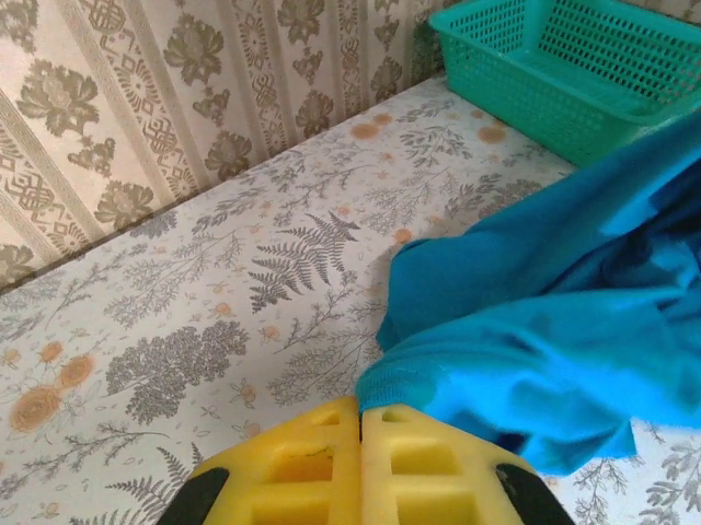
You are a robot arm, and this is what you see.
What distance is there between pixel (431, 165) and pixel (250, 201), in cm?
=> Around 23.9 cm.
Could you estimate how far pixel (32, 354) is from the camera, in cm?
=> Around 40.7 cm.
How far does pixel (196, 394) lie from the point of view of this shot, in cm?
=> Around 37.7 cm.
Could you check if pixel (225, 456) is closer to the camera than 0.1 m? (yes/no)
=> Yes.
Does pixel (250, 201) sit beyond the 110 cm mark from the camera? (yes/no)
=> No.
